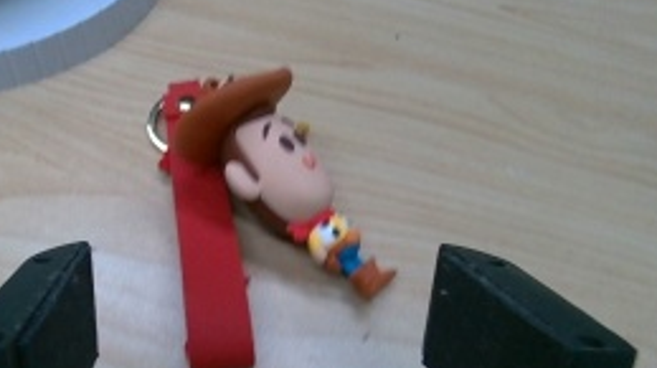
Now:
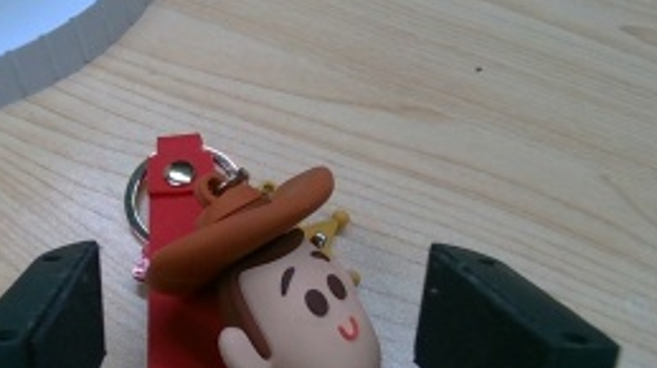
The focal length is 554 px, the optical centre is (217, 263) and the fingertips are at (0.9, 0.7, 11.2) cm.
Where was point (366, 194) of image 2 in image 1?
[320, 115]
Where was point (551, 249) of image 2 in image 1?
[455, 141]
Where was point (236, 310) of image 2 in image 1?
[234, 154]
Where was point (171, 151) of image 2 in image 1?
[179, 90]
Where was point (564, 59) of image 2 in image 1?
[458, 28]
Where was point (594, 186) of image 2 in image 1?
[483, 103]
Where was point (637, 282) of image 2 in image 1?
[514, 157]
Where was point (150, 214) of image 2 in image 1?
[167, 131]
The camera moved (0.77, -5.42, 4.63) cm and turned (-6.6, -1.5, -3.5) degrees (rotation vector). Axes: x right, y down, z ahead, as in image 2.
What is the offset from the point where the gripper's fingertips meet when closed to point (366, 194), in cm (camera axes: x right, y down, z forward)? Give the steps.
Same point in image 1: (320, 115)
Lens distortion: small
Corrected for the turn = (320, 115) rotated by (6.6, 1.5, 3.5) degrees = (351, 51)
Shift in y = 51 - 194 = -143 px
Pixels from centre = 51 - 263 = -212 px
Depth = (focal length * move down - pixels from centre * move ahead) / shift = (554 * (-5.42) - (-212) * 4.63) / (-143) = (-3002.68 - (-981.56)) / (-143) = -2021.12 / (-143) = 14.1 cm
Right of the camera = (x - centre x) * depth / focal length = (366 - 217) * 14.1 / 554 = 3.8 cm
Down from the camera = (y - centre y) * depth / focal length = (194 - 263) * 14.1 / 554 = -1.8 cm
Offset = (right, down, depth) - fingertips = (3.8, -1.8, 14.1) - (0.9, 0.7, 11.2) = (2.9, -2.5, 2.9) cm
Would the fingertips close on that exact spot? no
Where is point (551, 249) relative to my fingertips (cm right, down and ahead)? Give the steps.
Same point in image 1: (455, 141)
Lens distortion: small
Corrected for the turn = (455, 141) rotated by (6.6, 1.5, 3.5) degrees = (490, 86)
Shift in y = 86 - 249 = -163 px
Pixels from centre = 86 - 263 = -177 px
Depth = (focal length * move down - pixels from centre * move ahead) / shift = (554 * (-5.42) - (-177) * 4.63) / (-163) = (-3002.68 - (-819.51)) / (-163) = -2183.17 / (-163) = 13.4 cm
Right of the camera = (x - centre x) * depth / focal length = (551 - 217) * 13.4 / 554 = 8.1 cm
Down from the camera = (y - centre y) * depth / focal length = (249 - 263) * 13.4 / 554 = -0.3 cm
Offset = (right, down, depth) - fingertips = (8.1, -0.3, 13.4) - (0.9, 0.7, 11.2) = (7.2, -1.0, 2.2) cm
Would the fingertips close on that exact spot? no
